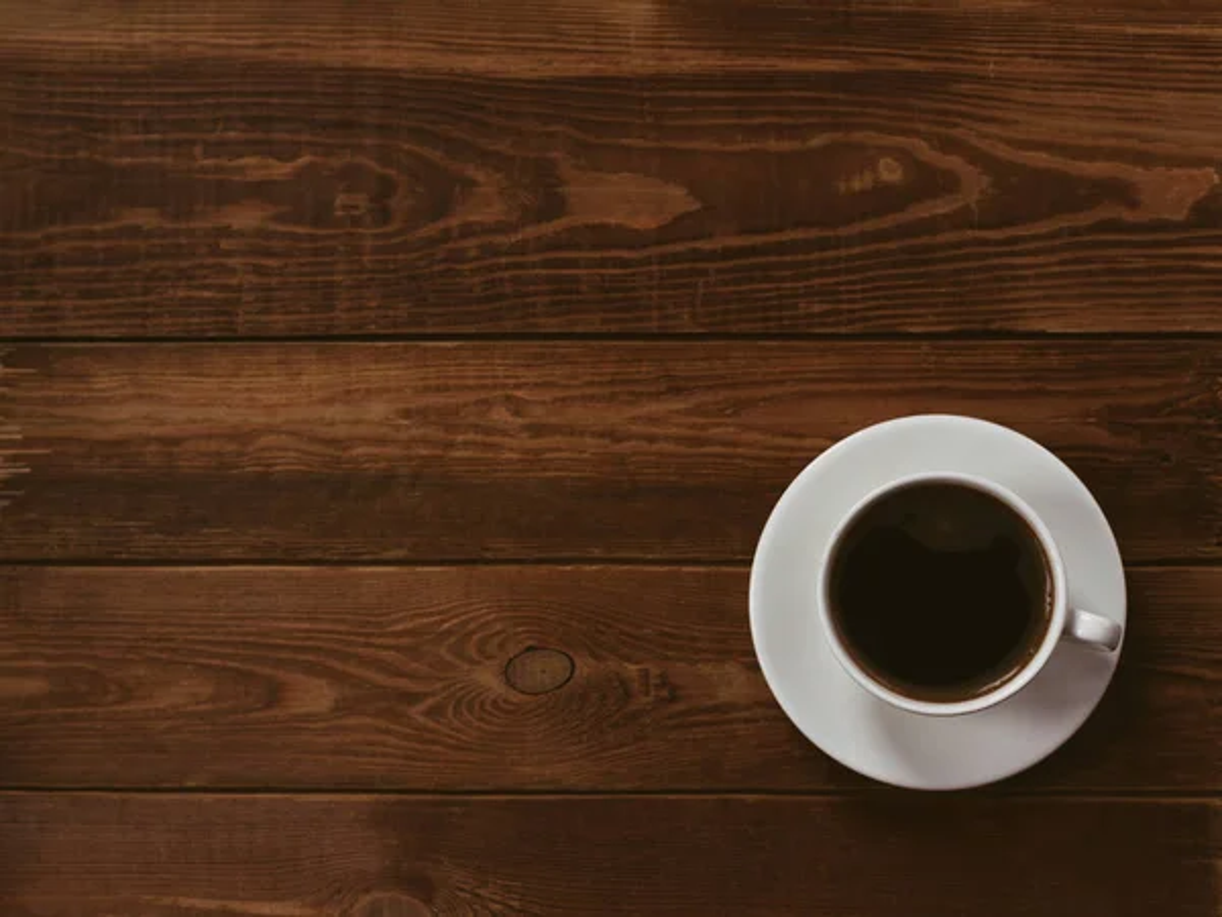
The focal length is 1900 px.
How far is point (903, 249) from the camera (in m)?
0.82
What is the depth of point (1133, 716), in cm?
80.3
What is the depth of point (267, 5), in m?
0.83
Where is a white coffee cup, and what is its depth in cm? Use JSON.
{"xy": [1053, 628], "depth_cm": 73.1}
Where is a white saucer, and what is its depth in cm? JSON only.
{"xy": [874, 718], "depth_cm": 76.7}
